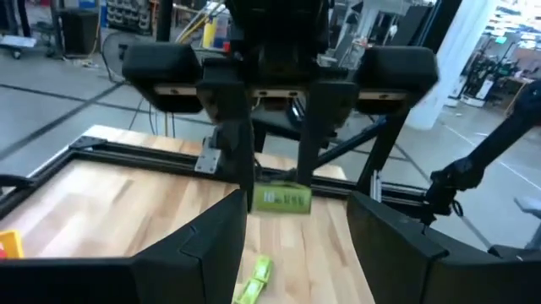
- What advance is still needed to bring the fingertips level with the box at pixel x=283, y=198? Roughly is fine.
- 0.03 m
